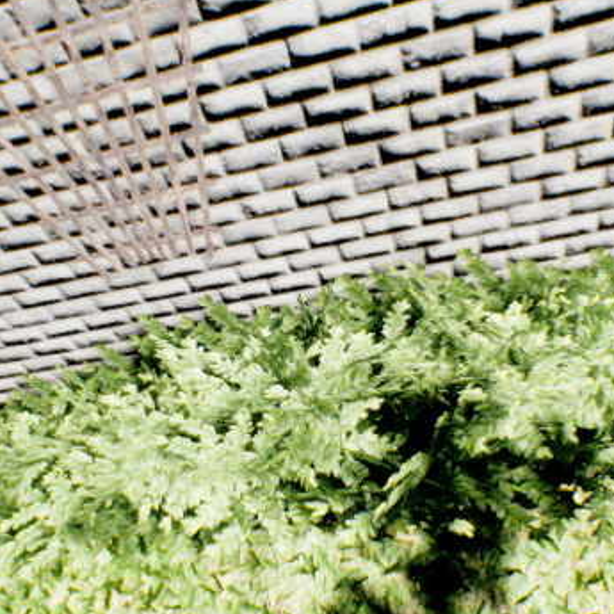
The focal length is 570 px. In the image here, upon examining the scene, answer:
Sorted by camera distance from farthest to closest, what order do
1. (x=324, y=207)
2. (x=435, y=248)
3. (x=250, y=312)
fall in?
(x=250, y=312) → (x=435, y=248) → (x=324, y=207)

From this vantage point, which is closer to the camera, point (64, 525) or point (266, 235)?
point (266, 235)

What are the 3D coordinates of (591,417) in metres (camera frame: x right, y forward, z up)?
(1.12, 2.28, -0.44)

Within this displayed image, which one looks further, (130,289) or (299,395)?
(130,289)

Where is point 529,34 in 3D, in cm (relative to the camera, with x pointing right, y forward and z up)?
(77, 208, 94)

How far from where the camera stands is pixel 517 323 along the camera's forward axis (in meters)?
2.46

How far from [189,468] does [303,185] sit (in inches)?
54.3

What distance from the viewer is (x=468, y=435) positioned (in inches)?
89.5

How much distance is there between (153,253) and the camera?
8.68 ft

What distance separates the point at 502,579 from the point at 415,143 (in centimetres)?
200

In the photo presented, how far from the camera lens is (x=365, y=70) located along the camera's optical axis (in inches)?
84.2

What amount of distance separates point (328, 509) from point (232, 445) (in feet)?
1.84

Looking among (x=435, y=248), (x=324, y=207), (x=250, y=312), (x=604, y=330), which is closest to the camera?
(x=604, y=330)

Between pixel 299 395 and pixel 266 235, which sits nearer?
pixel 299 395

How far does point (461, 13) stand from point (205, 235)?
4.34 feet

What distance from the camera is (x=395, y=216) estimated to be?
8.46 ft

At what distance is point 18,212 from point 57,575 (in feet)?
6.70

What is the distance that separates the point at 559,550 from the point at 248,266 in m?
1.93

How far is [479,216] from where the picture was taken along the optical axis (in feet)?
8.51

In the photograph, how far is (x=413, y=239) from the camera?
267 cm

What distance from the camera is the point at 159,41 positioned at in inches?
80.3

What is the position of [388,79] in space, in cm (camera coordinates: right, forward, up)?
(30, 216, 83)

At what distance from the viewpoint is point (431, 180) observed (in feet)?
8.07
